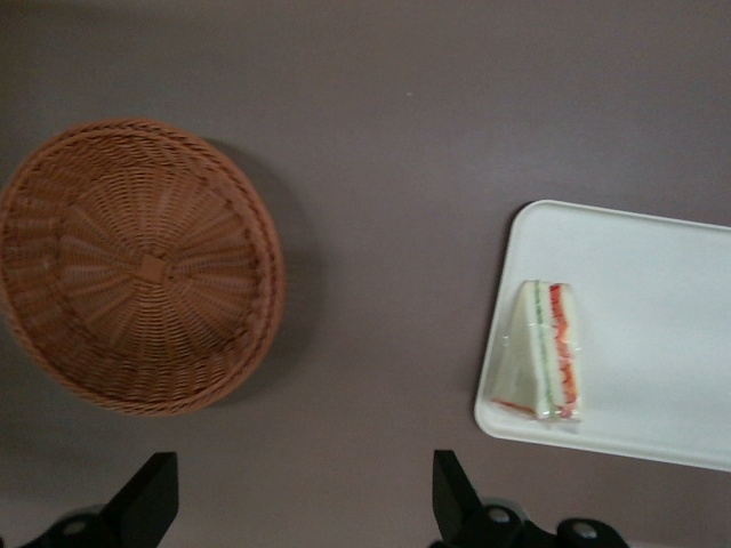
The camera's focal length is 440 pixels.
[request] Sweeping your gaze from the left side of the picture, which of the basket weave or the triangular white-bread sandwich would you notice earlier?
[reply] The basket weave.
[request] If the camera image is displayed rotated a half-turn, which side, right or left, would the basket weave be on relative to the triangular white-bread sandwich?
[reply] Right.
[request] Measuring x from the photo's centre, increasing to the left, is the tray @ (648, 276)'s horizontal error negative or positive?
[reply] Negative.
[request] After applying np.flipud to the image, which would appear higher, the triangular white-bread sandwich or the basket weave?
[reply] The triangular white-bread sandwich.
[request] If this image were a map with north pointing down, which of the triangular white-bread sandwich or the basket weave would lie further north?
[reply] The triangular white-bread sandwich.
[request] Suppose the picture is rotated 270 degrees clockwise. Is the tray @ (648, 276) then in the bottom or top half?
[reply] Top.
